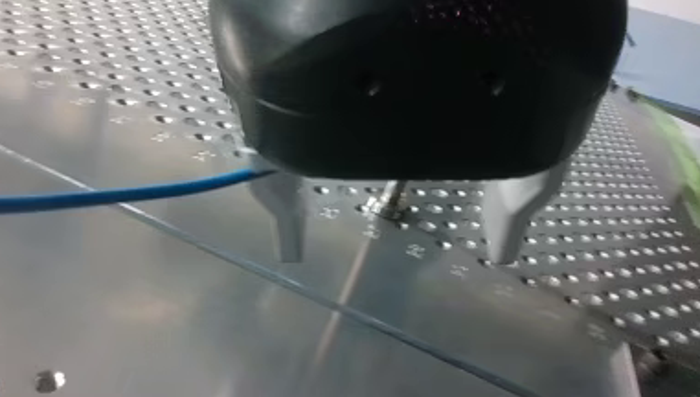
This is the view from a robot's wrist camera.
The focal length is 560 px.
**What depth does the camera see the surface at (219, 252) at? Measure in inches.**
Around 7.5 in.

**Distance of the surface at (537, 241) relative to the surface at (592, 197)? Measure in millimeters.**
Around 105 mm.

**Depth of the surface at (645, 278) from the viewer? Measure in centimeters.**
Around 28.0 cm.

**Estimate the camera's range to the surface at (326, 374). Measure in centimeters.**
Around 15.8 cm.

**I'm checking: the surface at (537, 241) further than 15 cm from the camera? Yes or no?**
Yes.

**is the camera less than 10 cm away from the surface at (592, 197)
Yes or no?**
No.

